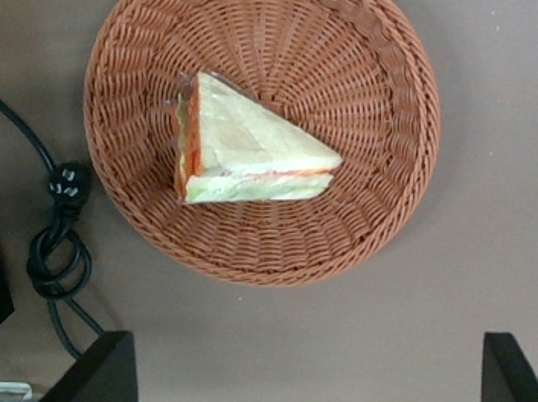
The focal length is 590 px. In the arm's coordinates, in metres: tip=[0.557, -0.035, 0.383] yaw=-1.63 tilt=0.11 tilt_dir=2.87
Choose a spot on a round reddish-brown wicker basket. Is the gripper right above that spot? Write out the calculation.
Round reddish-brown wicker basket: at (369, 25)
Going straight down, the gripper lands at: (350, 98)
Error right in the picture ≈ 0.017 m
Error up in the picture ≈ 0.064 m
Picture right, in the arm's axes = (cos(yaw), sin(yaw)) = (cos(-1.63), sin(-1.63)) = (-0.059, -0.998)
Picture up, in the arm's axes = (-sin(yaw), cos(yaw)) = (0.998, -0.059)
Move = error right * picture right + error up * picture up = 0.017 * (-0.059, -0.998) + 0.064 * (0.998, -0.059) = (0.063, -0.021) m
Target = tip + move = (0.557, -0.035) + (0.063, -0.021) = (0.620, -0.056) m
Distance to move = sqrt(0.063^2 + (-0.021)^2) = 0.066 m
Lined up (within 0.02 m)? 0.066 >= 0.02, so no
